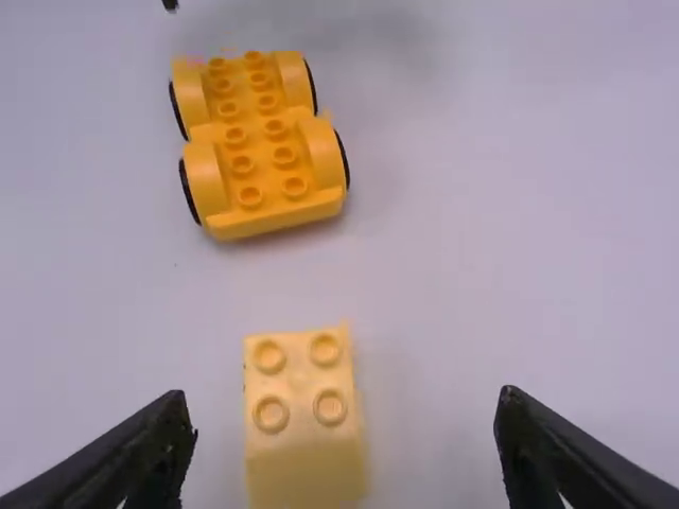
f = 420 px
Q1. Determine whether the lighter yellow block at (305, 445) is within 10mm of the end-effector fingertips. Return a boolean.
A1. false

